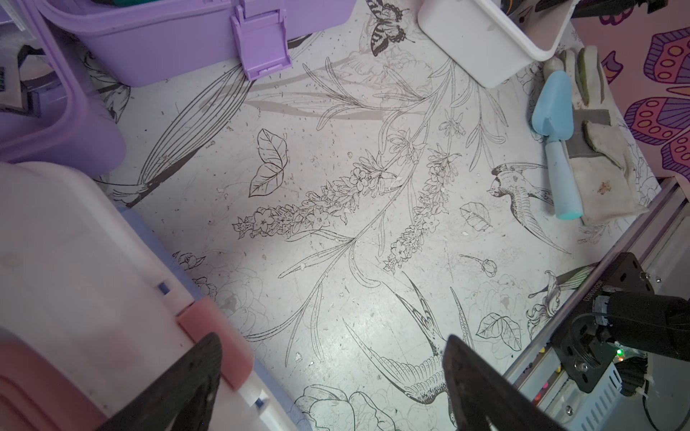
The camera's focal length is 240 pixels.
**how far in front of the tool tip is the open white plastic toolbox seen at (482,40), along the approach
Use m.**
roughly 0.280 m

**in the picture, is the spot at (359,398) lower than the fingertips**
yes

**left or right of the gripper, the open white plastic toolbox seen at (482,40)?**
right

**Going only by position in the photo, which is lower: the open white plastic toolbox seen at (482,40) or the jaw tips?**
the jaw tips

